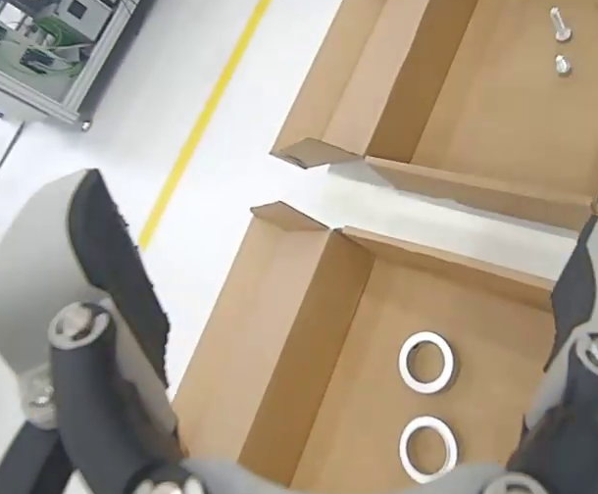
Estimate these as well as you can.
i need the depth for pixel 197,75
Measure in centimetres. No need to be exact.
About 239 centimetres.
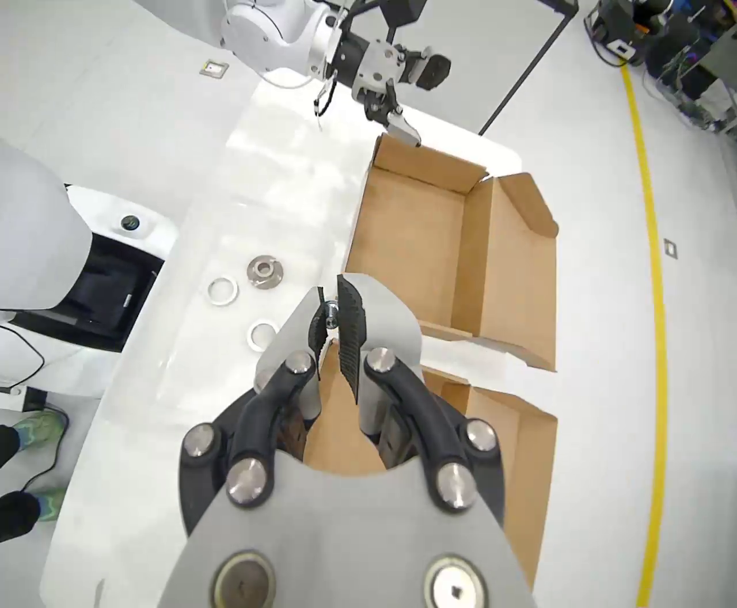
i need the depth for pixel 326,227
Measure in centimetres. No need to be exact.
About 49 centimetres.
